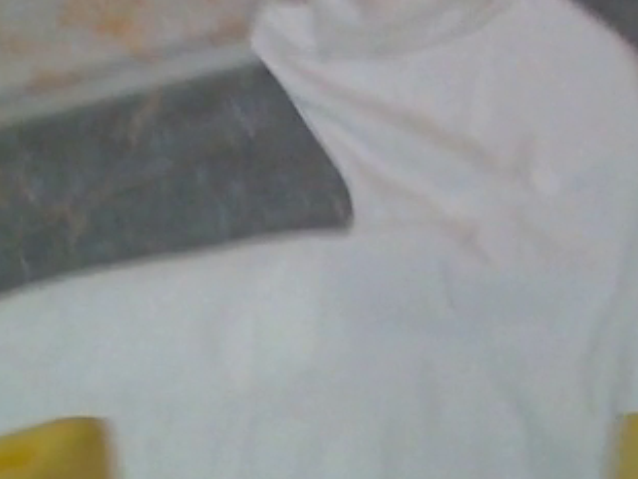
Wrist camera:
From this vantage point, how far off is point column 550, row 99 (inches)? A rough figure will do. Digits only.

16

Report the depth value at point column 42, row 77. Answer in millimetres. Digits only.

554

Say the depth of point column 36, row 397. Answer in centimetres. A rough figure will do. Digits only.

45

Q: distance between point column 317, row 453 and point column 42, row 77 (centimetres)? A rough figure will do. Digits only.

33

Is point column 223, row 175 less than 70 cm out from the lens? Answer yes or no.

yes

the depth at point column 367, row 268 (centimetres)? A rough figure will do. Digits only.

41

